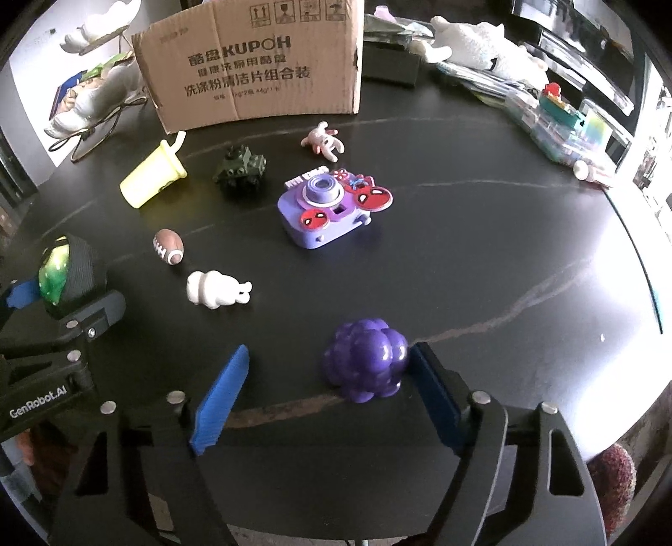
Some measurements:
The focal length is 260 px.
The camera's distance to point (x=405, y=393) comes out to 11.3 cm.
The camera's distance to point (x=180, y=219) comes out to 17.2 cm.
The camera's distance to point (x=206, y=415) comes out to 6.6 cm.
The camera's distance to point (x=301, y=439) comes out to 10.4 cm.
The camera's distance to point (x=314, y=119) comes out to 23.3 cm.
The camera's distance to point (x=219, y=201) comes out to 17.8 cm.
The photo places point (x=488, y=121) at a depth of 25.0 cm.
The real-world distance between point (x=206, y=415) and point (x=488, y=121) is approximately 39.6 cm.
